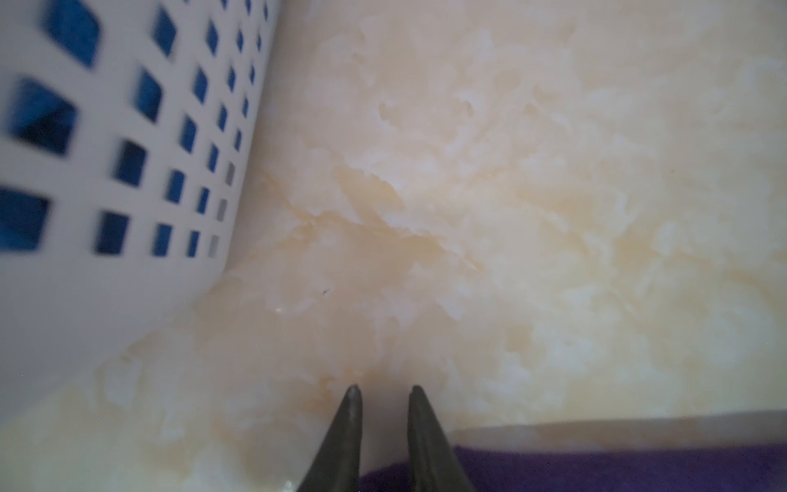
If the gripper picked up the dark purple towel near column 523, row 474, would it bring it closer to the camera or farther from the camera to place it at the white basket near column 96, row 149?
Closer.

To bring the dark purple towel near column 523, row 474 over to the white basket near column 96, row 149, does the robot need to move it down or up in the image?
Up.

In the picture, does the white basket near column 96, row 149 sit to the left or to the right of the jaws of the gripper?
Left.

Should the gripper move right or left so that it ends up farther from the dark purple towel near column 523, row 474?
Left.

